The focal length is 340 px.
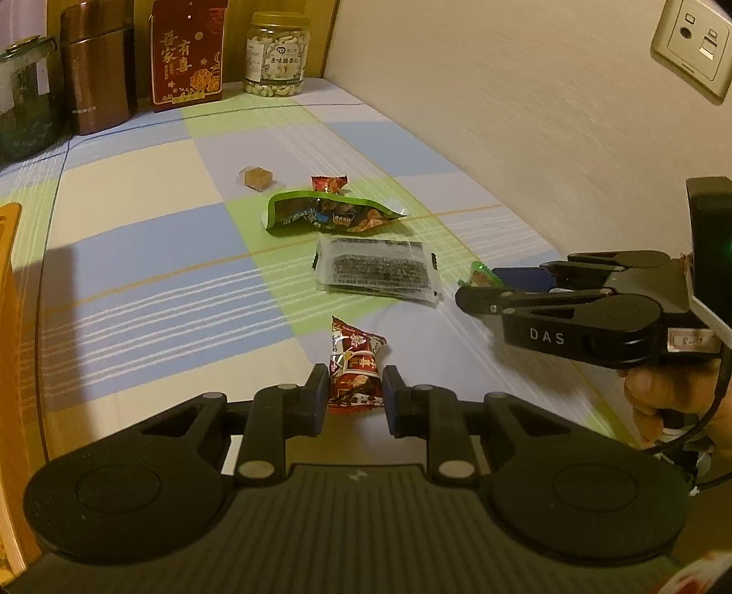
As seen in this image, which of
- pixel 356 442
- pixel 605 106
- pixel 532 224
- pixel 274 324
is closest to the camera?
pixel 356 442

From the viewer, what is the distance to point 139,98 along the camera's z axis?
15.71 inches

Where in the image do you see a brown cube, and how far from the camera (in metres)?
(257,178), 0.285 metres

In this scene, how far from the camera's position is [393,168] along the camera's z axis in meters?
0.366

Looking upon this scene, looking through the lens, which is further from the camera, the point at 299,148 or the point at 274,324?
the point at 299,148

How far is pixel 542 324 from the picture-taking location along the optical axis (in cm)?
15.0

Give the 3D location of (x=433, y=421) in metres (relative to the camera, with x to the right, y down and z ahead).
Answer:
(0.020, 0.034, 0.083)

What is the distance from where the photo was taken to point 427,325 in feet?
0.742

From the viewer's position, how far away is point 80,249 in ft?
0.673

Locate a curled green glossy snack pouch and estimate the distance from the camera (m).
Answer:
[327,215], 0.253 m

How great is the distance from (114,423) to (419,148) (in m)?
0.438

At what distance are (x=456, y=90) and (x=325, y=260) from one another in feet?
1.035

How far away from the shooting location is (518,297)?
0.186 metres

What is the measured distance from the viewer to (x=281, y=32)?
1.273 feet

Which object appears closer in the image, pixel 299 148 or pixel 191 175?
pixel 191 175

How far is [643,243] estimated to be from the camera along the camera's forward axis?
0.244m

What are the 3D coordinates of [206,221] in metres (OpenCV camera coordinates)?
(-0.120, -0.054, 0.251)

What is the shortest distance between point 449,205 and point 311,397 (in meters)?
0.283

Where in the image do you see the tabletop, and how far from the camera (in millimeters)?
(151, 283), 201 millimeters

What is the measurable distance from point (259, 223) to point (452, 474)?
242 mm
